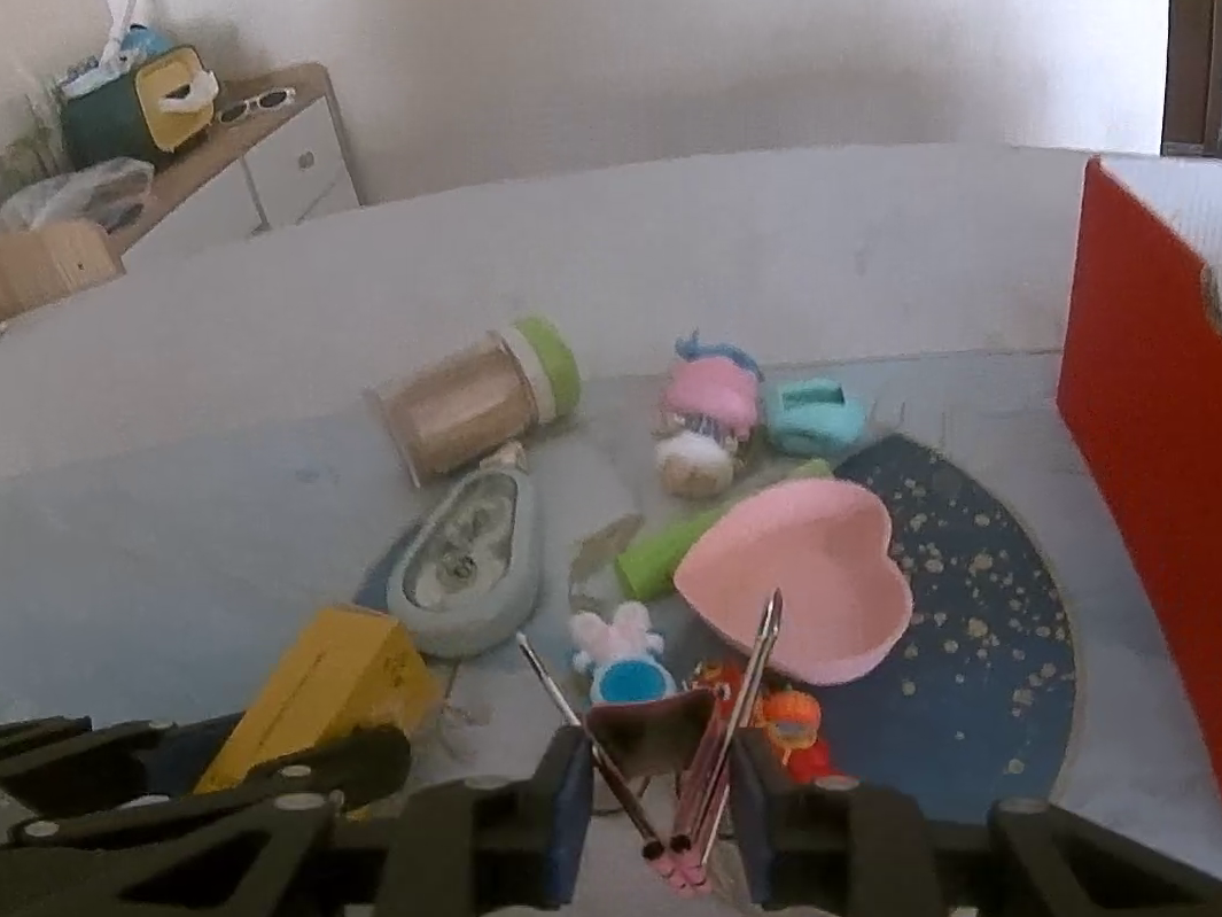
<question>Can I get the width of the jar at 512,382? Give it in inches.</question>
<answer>A gripper closing on the jar at 512,382 needs an opening of about 1.5 in.</answer>
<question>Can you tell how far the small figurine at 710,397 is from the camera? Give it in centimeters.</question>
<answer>In this image, the depth of the small figurine at 710,397 is roughly 30.2 cm.</answer>
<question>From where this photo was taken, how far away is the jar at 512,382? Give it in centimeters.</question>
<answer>The estimated depth of the jar at 512,382 from the camera is 31.5 cm.</answer>
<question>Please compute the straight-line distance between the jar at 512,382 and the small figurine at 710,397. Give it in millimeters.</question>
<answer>The segment joining the jar at 512,382 and the small figurine at 710,397 has a length of 75 mm.</answer>
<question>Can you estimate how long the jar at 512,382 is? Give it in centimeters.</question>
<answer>The length of the jar at 512,382 is about 7.4 cm.</answer>
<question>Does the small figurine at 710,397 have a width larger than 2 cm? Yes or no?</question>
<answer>Yes.</answer>
